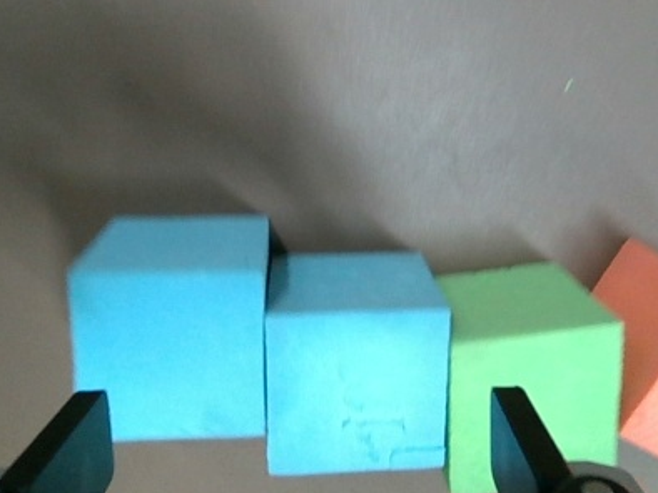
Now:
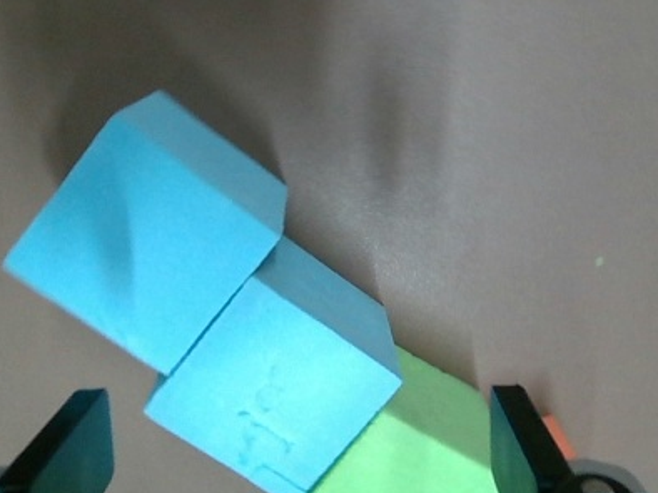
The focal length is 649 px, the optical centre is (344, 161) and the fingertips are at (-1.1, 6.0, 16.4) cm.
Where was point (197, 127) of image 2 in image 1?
[159, 224]
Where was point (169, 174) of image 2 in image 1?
[140, 288]
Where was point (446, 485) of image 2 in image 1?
[556, 365]
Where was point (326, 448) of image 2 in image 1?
[432, 403]
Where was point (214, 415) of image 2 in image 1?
[324, 439]
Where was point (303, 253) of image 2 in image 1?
[313, 256]
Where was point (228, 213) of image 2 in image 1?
[210, 282]
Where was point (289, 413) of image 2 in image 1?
[381, 397]
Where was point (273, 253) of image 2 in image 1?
[278, 280]
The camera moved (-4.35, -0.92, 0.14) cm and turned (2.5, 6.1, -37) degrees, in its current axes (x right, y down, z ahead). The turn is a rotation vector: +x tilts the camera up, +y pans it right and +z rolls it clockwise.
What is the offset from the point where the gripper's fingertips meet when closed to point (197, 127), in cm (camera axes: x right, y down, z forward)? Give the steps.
In image 1: (159, 224)
Lens distortion: small
Corrected for the turn = (159, 224) rotated by (-2.5, -6.1, 37) degrees = (76, 102)
Shift in x = 76 - 197 = -121 px
Pixels from centre = 76 - 344 = -268 px
Depth = (focal length × move right - pixels from centre × move ahead) / shift = (649 × (-4.35) - (-268) × 0.14) / (-121) = (-2823.15 - (-37.52)) / (-121) = -2785.63 / (-121) = 23.0 cm
Right of the camera = (x - centre x) × depth / focal length = (197 - 344) × 23.0 / 649 = -5.2 cm
Down from the camera = (y - centre y) × depth / focal length = (127 - 161) × 23.0 / 649 = -1.2 cm
From the fingertips = (right, down, depth) - fingertips = (-5.2, -1.2, 23.0) - (-1.1, 6.0, 16.4) = (-4.1, -7.2, 6.6) cm
Is that point where the fingertips would close? no
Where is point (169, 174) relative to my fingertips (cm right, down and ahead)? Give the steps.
In image 1: (140, 288)
Lens distortion: small
Corrected for the turn = (140, 288) rotated by (-2.5, -6.1, 37) degrees = (18, 143)
Shift in x = 18 - 169 = -151 px
Pixels from centre = 18 - 344 = -326 px
Depth = (focal length × move right - pixels from centre × move ahead) / shift = (649 × (-4.35) - (-326) × 0.14) / (-151) = (-2823.15 - (-45.64)) / (-151) = -2777.51 / (-151) = 18.4 cm
Right of the camera = (x - centre x) × depth / focal length = (169 - 344) × 18.4 / 649 = -5.0 cm
Down from the camera = (y - centre y) × depth / focal length = (174 - 161) × 18.4 / 649 = 0.4 cm
From the fingertips = (right, down, depth) - fingertips = (-5.0, 0.4, 18.4) - (-1.1, 6.0, 16.4) = (-3.9, -5.6, 2.0) cm
Is that point where the fingertips would close? no
